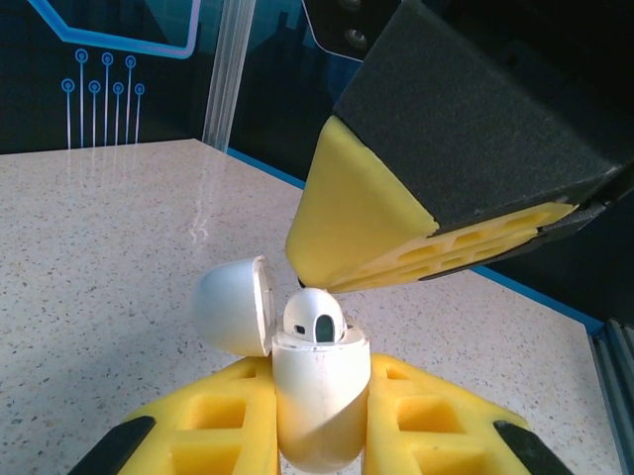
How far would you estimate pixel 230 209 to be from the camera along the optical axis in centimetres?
51.3

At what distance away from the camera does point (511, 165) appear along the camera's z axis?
0.234 ft

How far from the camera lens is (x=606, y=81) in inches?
2.87

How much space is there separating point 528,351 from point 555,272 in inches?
8.06

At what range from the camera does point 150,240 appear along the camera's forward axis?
39.5 cm

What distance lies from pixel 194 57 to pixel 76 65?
8.16 inches

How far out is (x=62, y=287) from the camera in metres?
0.30

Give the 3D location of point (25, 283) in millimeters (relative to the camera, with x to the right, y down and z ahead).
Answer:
(-227, 36, 296)

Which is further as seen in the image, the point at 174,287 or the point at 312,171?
the point at 174,287

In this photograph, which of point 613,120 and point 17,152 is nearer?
point 613,120

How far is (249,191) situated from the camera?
0.58 metres

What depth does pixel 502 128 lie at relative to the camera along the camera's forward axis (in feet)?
0.24

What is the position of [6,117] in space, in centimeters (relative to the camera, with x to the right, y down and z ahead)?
(-37.5, -14.4, 46.0)

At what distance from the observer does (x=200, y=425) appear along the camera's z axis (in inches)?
2.76

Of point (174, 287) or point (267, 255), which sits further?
point (267, 255)

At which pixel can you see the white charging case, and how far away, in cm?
(319, 391), 7.2 cm

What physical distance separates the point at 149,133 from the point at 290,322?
660mm

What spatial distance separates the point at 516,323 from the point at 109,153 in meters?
0.60
